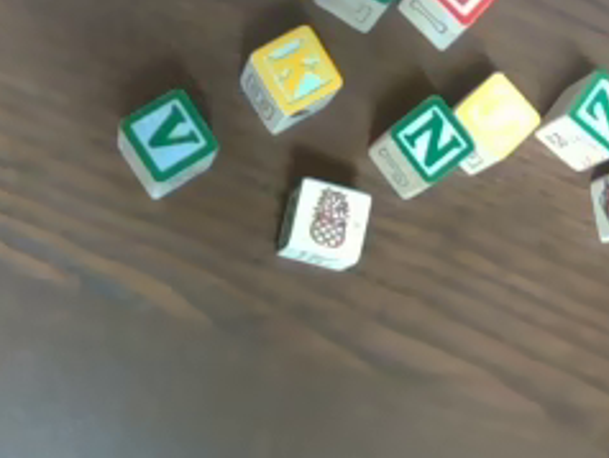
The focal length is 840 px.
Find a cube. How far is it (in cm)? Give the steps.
Position in the image: (290, 72)
Edges: (250, 103), (328, 54)
Apparent span = sqrt((328 - 250)^2 + (103 - 54)^2) = 92 px
Actual span ≈ 3.9 cm
Distance from the camera = focal length * actual span / apparent span = 840 * 3.9 / 92 = 35.6 cm
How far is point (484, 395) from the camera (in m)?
0.38
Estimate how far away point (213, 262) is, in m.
0.36
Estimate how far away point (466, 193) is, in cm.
38.8
